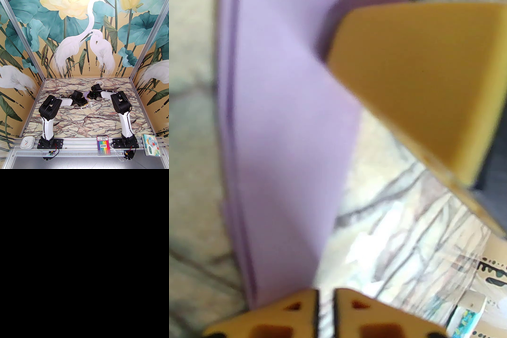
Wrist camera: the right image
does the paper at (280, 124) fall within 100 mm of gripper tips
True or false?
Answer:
True.
